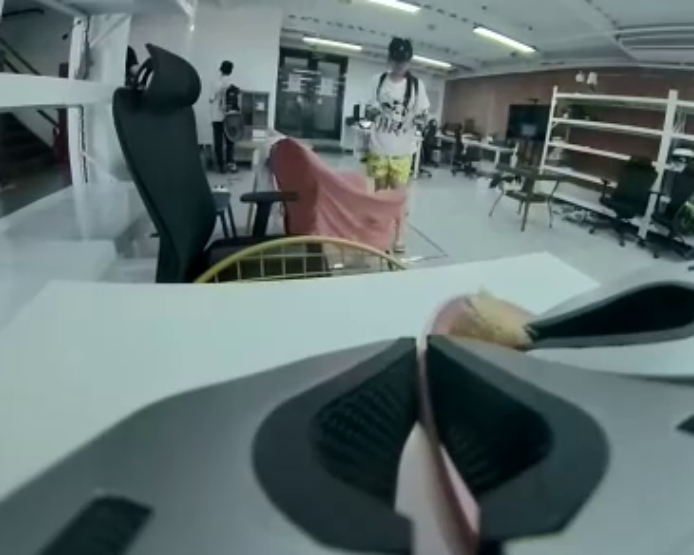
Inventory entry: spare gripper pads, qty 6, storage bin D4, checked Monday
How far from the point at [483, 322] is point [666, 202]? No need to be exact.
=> About 14 ft.
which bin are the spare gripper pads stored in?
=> The spare gripper pads are in bin D4.
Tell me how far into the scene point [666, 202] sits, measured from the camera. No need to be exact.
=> About 7 ft.
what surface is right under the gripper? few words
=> a white tabletop
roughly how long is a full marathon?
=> about 42.2 km
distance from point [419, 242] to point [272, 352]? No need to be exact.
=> About 7 ft.
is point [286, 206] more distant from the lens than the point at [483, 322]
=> Yes.
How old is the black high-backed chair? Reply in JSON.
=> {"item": "black high-backed chair", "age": null, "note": "can't tell its age from a photo"}
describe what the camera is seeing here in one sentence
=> Past dark gripper jaws over a white table, there's a bright open office-like room with a black chair, a pink cloth, some shelving and a couple of people standing around.
